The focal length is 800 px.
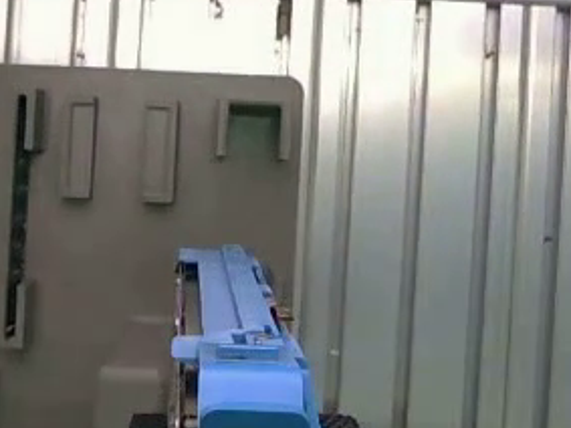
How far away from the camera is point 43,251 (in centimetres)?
44.6

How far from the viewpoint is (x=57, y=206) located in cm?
44.4

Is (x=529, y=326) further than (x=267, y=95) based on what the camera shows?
Yes

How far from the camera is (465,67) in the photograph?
0.466 m

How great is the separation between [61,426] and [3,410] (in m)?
0.035

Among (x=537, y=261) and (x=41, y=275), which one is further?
(x=537, y=261)

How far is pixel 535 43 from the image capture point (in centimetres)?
46.6

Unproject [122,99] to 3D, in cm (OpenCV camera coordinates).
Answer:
(-9.2, -6.4, 44.2)

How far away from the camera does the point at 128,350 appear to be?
374mm

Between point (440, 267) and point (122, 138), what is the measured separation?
19.6 cm

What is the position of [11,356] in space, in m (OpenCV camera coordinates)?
(-0.157, 0.082, 0.451)

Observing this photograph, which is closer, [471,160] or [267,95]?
[267,95]

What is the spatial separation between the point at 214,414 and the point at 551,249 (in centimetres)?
38.5

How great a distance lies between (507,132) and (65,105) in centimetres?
25.1

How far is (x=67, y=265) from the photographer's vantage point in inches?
17.65

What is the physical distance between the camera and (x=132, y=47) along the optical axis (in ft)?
1.481

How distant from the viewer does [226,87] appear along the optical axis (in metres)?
0.446
